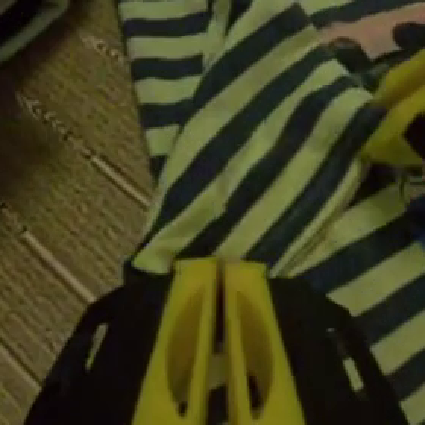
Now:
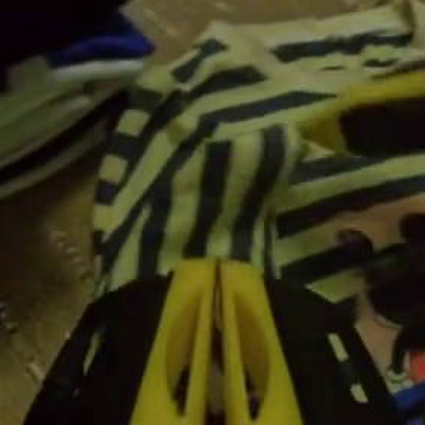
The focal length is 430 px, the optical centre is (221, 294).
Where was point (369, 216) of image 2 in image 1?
[360, 26]
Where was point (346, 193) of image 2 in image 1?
[336, 7]
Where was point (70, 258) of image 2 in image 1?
[49, 123]
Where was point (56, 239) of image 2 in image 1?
[32, 108]
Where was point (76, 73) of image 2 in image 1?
out of view
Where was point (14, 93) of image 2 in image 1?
out of view
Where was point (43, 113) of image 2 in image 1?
out of view
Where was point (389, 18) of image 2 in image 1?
out of view
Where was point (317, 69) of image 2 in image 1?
out of view
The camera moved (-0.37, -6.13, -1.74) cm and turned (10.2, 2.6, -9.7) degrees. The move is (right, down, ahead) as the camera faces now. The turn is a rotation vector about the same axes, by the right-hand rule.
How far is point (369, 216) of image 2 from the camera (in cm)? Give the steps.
Match in image 1: (360, 26)
Lens distortion: too large to triangulate
Estimated depth ~ 32.0 cm
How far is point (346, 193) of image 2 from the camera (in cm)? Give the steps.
Match in image 1: (336, 7)
Lens distortion: too large to triangulate
Estimated depth ~ 32.5 cm
